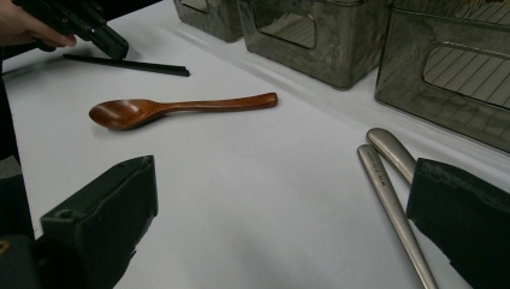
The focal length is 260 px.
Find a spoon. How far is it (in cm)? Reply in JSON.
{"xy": [123, 113], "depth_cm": 25.1}
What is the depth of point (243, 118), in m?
0.24
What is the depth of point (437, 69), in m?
0.23
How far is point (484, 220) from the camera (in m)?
0.06
